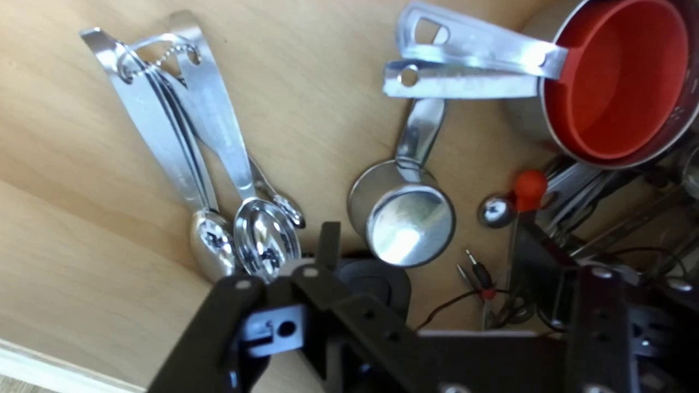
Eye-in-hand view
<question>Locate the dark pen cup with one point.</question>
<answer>Not found</answer>
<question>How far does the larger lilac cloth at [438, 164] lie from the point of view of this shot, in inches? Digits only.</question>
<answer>Not in frame</answer>
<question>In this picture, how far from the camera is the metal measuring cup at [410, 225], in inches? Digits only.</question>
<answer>7.9</answer>
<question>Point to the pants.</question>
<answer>Pants not found</answer>
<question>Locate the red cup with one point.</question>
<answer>[622, 82]</answer>
